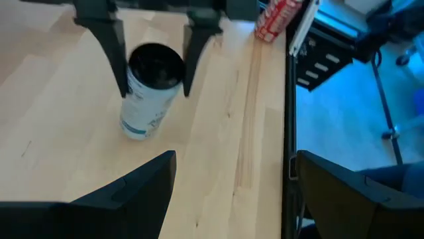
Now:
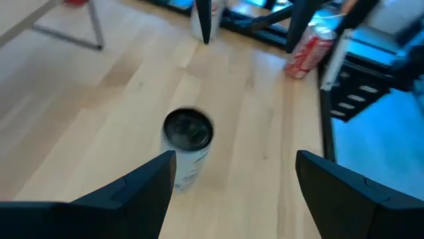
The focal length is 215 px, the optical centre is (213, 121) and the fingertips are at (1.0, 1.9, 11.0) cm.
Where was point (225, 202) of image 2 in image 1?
[188, 153]
